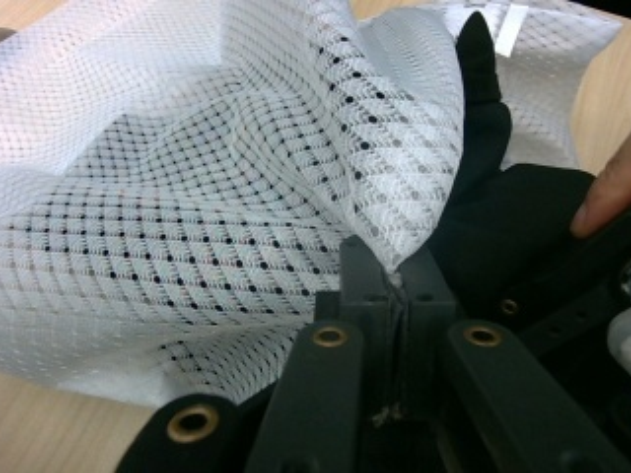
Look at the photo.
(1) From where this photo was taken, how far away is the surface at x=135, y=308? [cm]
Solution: Approximately 14.0 centimeters.
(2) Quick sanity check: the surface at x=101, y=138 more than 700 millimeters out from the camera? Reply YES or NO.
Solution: NO
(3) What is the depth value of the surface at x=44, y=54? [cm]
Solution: 30.4 centimeters from the camera.
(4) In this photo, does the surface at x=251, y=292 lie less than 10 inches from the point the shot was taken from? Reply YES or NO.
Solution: YES
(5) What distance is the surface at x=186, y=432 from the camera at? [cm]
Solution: About 5.6 centimeters.
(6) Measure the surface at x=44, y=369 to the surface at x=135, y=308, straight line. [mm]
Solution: They're about 63 millimeters apart.
